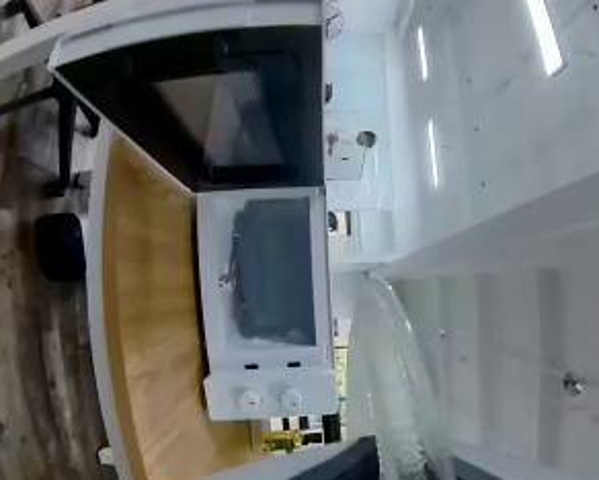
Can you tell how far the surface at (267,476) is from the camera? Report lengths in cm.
7.3

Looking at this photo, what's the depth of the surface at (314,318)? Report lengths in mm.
590

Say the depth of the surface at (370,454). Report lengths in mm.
84

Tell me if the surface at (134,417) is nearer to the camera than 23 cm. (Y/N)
N.

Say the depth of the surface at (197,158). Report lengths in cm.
51.3

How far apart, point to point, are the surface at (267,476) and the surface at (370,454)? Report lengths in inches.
1.3

